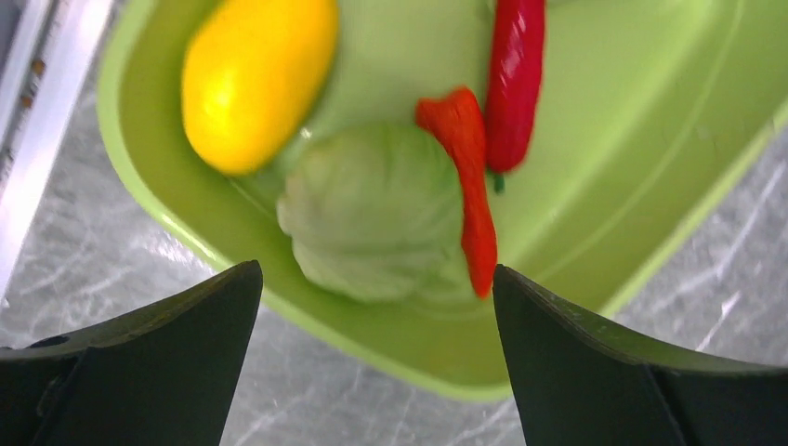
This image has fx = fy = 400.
the lime-green tray @ <663, 111> lateral offset from the fingertips (inches; positive means right) ... 7.4
the food @ <261, 50> depth along approach from the fingertips (inches) ... 3.9
fingertip distance (the green cabbage @ <370, 200>) (inches) ... 1.9
the food @ <261, 50> left/right of gripper ... left
